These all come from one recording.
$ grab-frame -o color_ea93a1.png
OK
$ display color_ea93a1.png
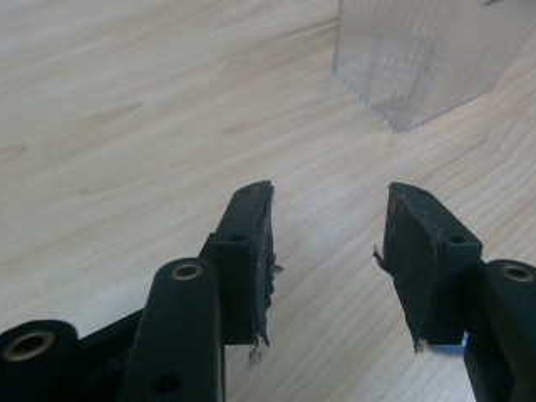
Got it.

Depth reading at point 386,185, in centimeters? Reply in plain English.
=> That's 21.3 centimetres.
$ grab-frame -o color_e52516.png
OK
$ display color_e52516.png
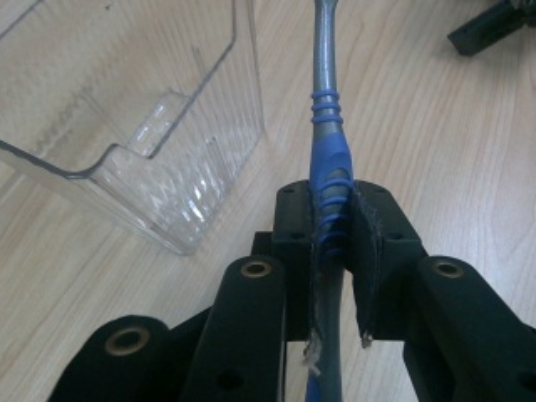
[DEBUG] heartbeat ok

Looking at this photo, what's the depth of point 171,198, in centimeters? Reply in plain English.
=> Point 171,198 sits about 16.3 centimetres away.
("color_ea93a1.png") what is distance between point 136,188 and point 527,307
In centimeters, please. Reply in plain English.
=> roughly 19.5 centimetres
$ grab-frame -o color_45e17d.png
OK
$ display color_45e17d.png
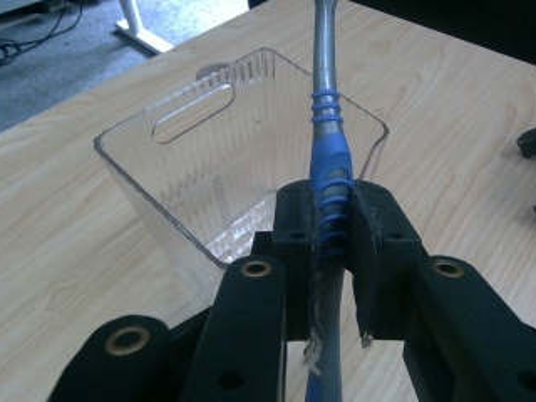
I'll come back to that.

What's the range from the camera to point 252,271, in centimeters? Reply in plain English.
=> 7.5 centimetres or so.
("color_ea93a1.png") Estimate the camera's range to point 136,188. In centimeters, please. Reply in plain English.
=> The depth is 21.2 centimetres.
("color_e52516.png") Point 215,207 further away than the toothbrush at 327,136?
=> yes
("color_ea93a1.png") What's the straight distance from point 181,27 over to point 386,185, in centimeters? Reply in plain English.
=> Somewhere around 21.1 centimetres.
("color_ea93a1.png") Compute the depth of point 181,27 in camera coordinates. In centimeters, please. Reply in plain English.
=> About 30.0 centimetres from the camera.
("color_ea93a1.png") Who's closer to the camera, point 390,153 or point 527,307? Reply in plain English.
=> Looks like point 527,307.
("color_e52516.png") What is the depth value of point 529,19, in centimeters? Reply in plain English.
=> 20.8 centimetres, roughly.
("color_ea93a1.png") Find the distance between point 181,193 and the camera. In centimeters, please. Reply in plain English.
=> The depth is 21.0 centimetres.
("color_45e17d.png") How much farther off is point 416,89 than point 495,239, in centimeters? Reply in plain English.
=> The gap is 12.0 centimetres.
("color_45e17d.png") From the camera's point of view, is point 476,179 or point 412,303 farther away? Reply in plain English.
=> Point 476,179 lies farther out.
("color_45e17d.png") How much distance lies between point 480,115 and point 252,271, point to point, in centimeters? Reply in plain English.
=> Around 35.9 centimetres, point to point.
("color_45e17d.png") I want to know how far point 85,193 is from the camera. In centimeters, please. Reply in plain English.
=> Maybe 30.1 centimetres.
